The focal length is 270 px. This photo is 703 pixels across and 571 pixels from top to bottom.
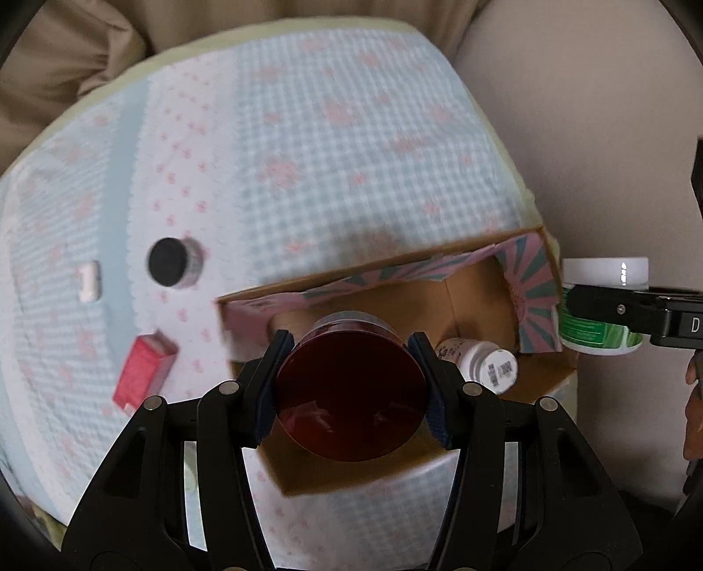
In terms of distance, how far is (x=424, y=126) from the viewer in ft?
1.18

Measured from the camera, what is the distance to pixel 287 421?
8.7 cm

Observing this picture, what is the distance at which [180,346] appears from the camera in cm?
26.8

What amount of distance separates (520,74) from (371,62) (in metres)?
0.35

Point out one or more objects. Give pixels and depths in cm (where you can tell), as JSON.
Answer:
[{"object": "white pill bottle", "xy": [483, 365], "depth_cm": 19.6}, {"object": "red flat case", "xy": [143, 374], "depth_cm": 22.2}, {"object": "checked blue bedspread", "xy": [330, 132], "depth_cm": 34.0}, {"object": "dark red jar", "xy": [352, 395], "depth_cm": 8.6}, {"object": "green jar", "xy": [592, 333]}, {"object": "open cardboard box", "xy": [387, 470]}]

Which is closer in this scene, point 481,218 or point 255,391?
point 255,391

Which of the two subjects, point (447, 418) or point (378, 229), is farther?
point (378, 229)

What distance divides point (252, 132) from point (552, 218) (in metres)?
0.61

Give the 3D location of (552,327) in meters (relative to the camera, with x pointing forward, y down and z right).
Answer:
(0.236, 0.061, 0.225)

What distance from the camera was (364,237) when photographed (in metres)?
0.32

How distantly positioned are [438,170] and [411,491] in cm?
43.1

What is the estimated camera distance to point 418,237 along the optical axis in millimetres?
324

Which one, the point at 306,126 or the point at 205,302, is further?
the point at 306,126

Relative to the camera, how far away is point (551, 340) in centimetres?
23.7

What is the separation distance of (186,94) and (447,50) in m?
0.67

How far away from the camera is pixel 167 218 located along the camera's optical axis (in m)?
0.29

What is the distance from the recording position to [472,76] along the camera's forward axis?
21.42 inches

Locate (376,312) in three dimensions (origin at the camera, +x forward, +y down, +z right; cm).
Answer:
(29.7, 4.5, 2.9)
